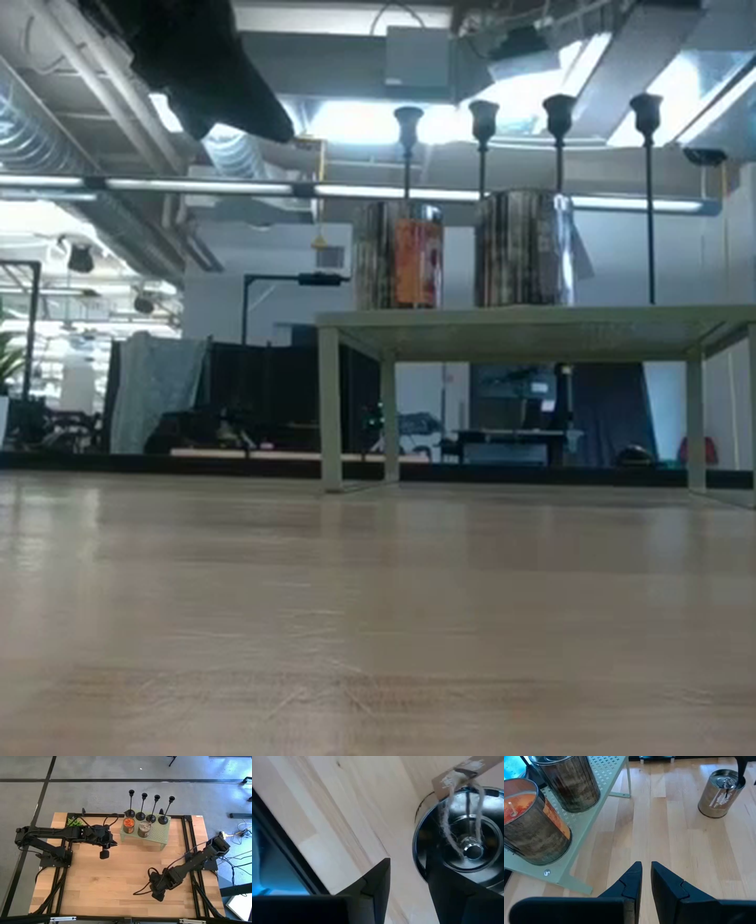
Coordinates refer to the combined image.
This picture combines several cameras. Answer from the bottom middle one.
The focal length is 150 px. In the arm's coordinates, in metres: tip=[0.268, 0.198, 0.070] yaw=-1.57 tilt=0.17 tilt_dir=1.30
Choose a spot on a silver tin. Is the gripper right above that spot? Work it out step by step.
Silver tin: pixel (476, 845)
Going straight down, the gripper lands at: (415, 834)
Offset right in the image ≈ 0.041 m
Offset up in the image ≈ 0.020 m (as if seen from straight overhead; perspective puts the point's pixel below the landing spot)
Image right, in the arm's axes = (cos(yaw), sin(yaw)) = (cos(-1.57), sin(-1.57)) = (0.001, -1.000)
Image up, in the arm's axes = (-sin(yaw), cos(yaw)) = (1.000, 0.001)
Move = offset right × image right + offset up × image up = 0.041 × (0.001, -1.000) + 0.020 × (1.000, 0.001) = (0.020, -0.041) m
New position = tip + move = (0.268, 0.198) + (0.020, -0.041) = (0.288, 0.157) m
Distance to move = √(0.020² + (-0.041)²) = 0.046 m
Lined up (within 0.02 m)? 0.046 ≥ 0.02, so no
